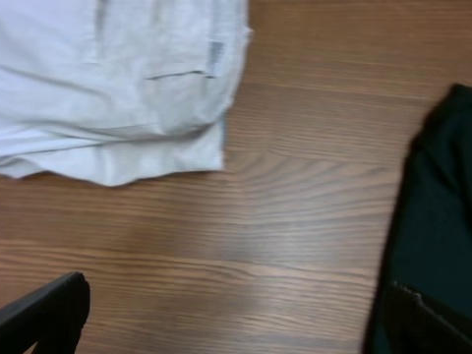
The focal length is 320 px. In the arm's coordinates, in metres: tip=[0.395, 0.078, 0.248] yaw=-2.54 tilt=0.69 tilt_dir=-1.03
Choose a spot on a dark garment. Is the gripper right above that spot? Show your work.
Dark garment: pixel (467, 255)
Spot straight below the gripper: (224, 264)
Offset right in the picture ≈ 0.267 m
Offset up in the picture ≈ 0.012 m
Picture right, in the arm's axes = (cos(yaw), sin(yaw)) = (cos(-2.54), sin(-2.54)) = (-0.824, -0.566)
Picture up, in the arm's axes = (-sin(yaw), cos(yaw)) = (0.566, -0.824)
Move = offset right × picture right + offset up × picture up = 0.267 × (-0.824, -0.566) + 0.012 × (0.566, -0.824) = (-0.213, -0.161) m
Goal = tip + move = (0.395, 0.078) + (-0.213, -0.161) = (0.182, -0.083) m
Length of the move = √((-0.213)² + (-0.161)²) = 0.267 m
Lined up (within 0.02 m)? 0.267 ≥ 0.02, so no
